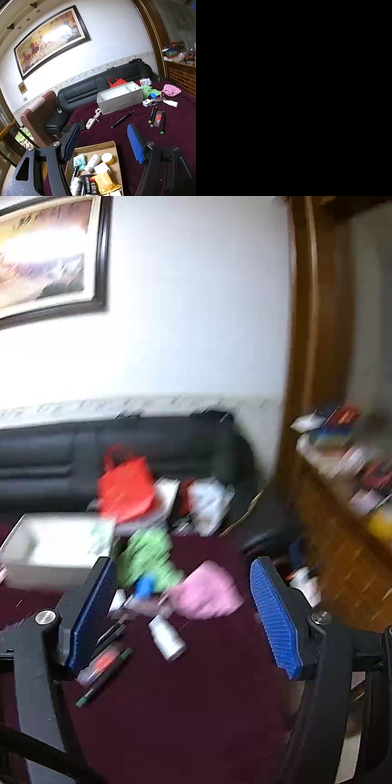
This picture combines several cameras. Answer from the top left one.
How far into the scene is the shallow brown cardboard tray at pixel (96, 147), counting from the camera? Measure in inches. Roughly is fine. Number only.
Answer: 13
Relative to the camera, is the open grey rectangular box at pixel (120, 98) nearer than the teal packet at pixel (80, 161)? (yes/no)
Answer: No.
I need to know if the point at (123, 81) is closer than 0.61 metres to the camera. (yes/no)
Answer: No.
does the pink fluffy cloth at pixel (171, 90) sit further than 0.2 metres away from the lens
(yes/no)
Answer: Yes.
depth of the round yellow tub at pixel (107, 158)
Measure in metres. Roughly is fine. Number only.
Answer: 0.27
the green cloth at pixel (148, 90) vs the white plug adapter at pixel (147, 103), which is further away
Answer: green cloth
